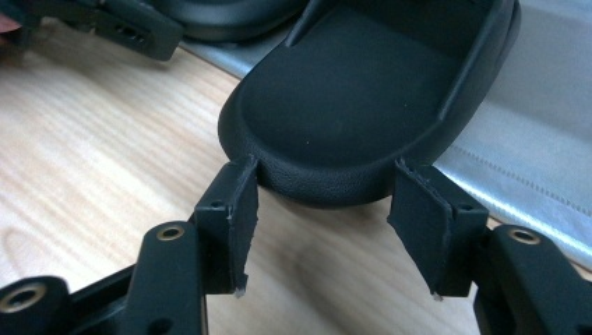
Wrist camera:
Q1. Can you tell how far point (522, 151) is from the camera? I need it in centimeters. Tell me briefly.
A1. Around 16.0cm.

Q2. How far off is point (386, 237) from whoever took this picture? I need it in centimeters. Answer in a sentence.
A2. The depth is 13.4cm.

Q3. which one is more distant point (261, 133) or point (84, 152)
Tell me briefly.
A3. Point (84, 152).

